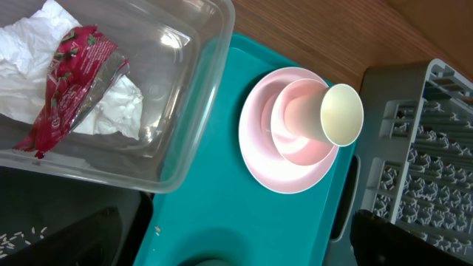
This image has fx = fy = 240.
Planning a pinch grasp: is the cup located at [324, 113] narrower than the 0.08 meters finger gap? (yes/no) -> yes
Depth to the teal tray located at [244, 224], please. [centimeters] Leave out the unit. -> 35.6
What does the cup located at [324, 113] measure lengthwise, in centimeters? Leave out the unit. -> 9.7
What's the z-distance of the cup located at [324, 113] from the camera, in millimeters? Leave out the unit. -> 298
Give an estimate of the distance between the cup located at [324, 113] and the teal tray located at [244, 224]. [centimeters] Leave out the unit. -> 19.7
